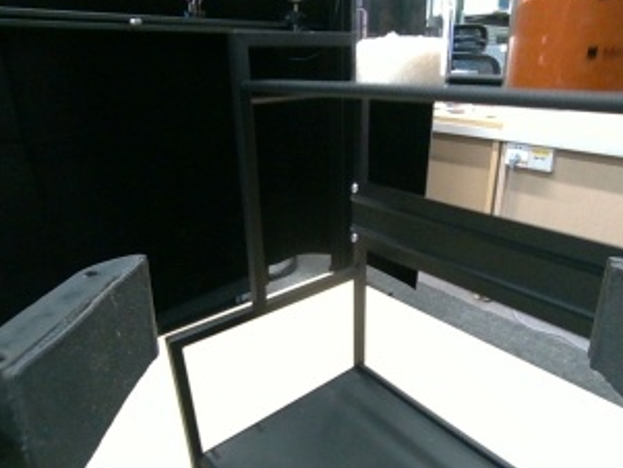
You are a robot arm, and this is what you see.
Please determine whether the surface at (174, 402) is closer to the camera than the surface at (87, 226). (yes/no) yes
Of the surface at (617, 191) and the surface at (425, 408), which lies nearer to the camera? the surface at (425, 408)
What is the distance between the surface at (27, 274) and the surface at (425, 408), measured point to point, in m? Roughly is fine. 1.2 metres
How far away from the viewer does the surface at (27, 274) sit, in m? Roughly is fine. 1.2 metres
